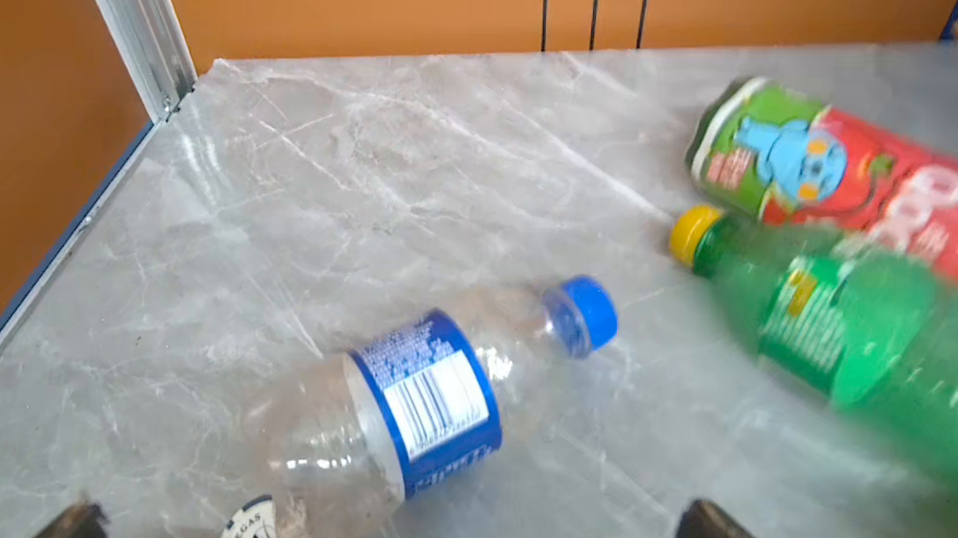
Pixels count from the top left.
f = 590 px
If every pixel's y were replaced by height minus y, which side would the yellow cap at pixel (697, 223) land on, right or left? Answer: right
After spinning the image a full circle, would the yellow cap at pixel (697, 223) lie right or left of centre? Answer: right
